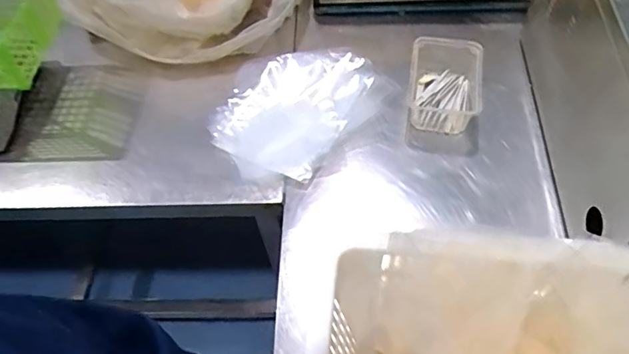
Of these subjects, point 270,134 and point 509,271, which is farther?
point 270,134

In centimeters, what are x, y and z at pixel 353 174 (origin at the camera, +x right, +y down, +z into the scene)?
(6.2, -0.4, 78.7)

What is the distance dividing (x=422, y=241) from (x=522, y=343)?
0.129m

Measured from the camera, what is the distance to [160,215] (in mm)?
800

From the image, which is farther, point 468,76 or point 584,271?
point 468,76

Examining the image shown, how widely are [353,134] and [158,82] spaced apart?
415 mm

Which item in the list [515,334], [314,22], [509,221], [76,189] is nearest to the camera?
[515,334]

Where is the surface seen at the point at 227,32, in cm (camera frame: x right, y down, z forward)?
(-16.9, -28.1, 96.1)

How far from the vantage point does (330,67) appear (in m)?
0.879

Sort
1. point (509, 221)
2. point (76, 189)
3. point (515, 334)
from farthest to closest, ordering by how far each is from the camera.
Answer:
point (76, 189) > point (509, 221) > point (515, 334)

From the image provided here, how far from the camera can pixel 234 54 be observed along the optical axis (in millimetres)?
930

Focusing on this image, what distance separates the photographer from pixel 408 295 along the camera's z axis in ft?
1.640

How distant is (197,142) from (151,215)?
5.54 inches

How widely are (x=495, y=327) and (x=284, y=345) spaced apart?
0.289 m

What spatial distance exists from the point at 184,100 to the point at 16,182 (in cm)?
34.7

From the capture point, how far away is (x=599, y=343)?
438 millimetres

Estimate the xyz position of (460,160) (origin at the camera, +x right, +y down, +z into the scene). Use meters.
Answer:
(0.236, -0.028, 0.803)

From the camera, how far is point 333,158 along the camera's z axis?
31.22 inches

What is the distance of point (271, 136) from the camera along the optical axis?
31.54 inches

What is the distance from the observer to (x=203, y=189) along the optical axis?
785mm

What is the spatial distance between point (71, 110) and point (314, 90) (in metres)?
0.448

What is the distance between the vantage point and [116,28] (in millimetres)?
1003

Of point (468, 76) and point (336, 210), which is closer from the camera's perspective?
point (336, 210)
